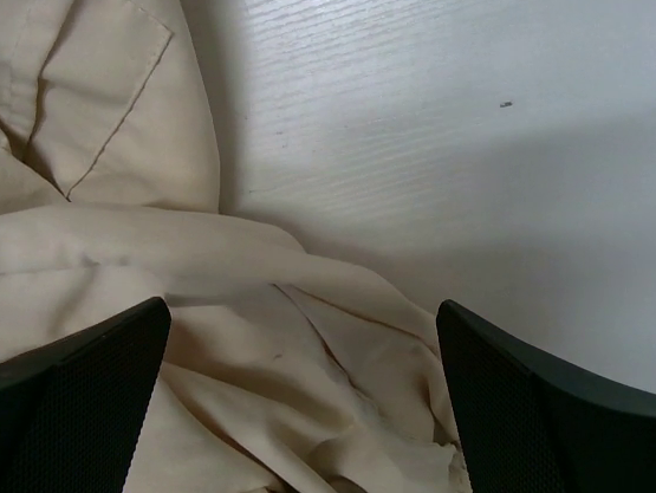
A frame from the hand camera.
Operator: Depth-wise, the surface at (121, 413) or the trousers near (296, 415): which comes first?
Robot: The surface at (121, 413) is nearer.
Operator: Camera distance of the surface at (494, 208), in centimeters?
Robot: About 17.6 cm.
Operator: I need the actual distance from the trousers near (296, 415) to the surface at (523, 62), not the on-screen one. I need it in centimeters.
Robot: approx 15.9 cm
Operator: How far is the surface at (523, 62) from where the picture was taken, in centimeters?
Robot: It's about 15.7 cm away.
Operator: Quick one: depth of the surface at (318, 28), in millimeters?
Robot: The camera is 167 mm from the surface at (318, 28).
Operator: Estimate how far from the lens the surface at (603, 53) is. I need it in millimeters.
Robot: Roughly 152 mm.
